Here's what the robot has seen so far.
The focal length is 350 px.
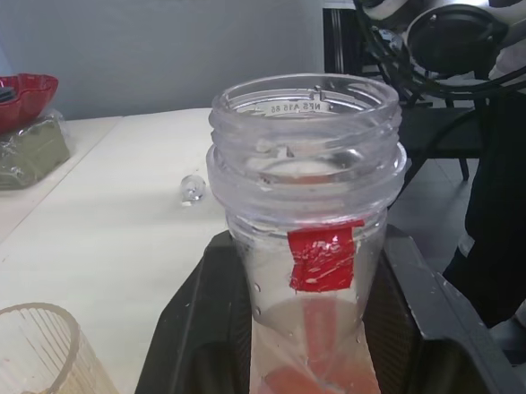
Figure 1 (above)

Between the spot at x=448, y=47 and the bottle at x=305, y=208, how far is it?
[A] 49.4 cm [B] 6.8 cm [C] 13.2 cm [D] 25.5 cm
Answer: [D]
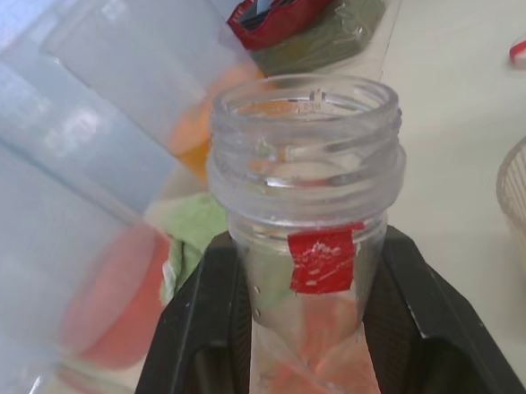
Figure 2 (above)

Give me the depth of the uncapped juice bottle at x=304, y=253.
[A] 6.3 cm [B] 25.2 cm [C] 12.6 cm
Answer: [A]
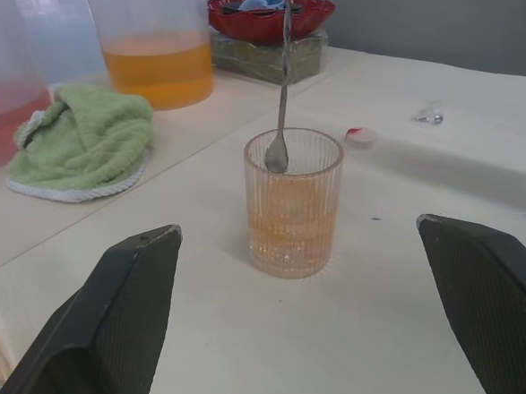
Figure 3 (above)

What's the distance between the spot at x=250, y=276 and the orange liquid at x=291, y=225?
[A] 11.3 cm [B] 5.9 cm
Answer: [B]
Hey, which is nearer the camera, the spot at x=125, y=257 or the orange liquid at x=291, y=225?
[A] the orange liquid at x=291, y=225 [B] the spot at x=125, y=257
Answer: [B]
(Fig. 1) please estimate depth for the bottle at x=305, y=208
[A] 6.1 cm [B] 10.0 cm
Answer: [A]
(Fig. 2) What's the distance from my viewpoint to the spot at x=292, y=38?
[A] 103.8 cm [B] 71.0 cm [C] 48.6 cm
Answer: [C]
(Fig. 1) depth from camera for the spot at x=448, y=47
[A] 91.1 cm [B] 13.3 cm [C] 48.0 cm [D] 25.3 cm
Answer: [D]
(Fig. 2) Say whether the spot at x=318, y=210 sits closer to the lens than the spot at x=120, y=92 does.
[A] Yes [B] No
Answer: [A]
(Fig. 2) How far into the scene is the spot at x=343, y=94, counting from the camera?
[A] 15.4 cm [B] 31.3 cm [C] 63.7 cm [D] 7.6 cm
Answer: [D]
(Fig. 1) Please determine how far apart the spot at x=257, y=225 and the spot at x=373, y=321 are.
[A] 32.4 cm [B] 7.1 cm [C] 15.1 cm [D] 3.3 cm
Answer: [D]
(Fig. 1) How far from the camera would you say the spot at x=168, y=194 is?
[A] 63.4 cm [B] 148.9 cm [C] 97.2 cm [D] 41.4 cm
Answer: [D]
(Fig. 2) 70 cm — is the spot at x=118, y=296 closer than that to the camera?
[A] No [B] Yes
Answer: [B]
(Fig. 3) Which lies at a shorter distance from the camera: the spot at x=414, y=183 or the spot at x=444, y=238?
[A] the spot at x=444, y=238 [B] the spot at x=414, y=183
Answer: [A]
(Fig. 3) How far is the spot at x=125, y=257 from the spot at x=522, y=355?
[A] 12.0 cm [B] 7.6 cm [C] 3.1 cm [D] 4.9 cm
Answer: [B]
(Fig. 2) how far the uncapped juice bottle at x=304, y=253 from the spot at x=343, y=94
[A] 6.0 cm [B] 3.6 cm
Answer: [B]
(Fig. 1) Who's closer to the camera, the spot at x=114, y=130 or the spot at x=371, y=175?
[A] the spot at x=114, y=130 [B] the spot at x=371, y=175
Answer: [B]
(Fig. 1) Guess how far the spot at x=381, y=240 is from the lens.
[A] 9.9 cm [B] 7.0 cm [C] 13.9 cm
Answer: [B]
